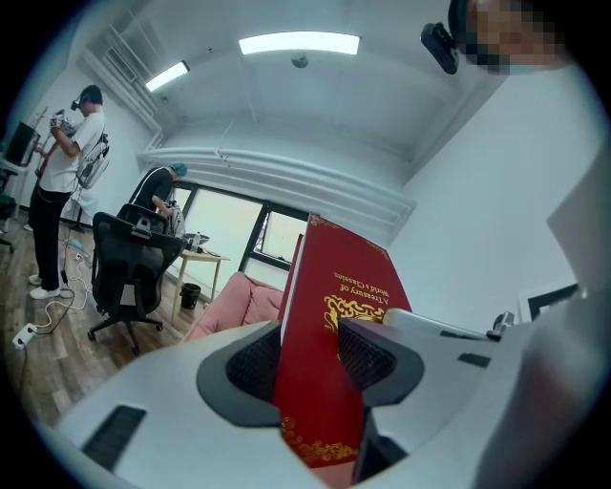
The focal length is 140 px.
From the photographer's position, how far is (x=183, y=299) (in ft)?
4.489

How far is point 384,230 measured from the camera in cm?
180.8

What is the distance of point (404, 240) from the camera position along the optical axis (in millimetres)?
1447

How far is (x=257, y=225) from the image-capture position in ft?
7.120

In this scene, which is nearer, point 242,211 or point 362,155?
point 362,155

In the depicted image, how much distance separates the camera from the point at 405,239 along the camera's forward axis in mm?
1432

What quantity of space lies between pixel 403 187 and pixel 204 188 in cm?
348.2

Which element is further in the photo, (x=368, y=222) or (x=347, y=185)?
(x=368, y=222)

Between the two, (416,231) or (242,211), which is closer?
(416,231)

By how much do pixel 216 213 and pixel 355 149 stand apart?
2.548 meters

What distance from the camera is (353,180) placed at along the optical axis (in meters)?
1.396

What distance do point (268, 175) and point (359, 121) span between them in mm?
1604

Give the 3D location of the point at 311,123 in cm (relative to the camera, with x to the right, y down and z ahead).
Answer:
(8.2, -205.0, 194.4)

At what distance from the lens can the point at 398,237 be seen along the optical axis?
1595mm

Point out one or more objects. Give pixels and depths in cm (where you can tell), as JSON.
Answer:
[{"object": "red book", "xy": [335, 325], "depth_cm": 10.7}, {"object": "person", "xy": [61, 192]}]

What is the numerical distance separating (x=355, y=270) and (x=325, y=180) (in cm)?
162.7

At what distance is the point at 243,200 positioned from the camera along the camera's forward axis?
2.305 metres

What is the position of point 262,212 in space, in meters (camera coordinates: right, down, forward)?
(-0.710, -0.553, 2.190)
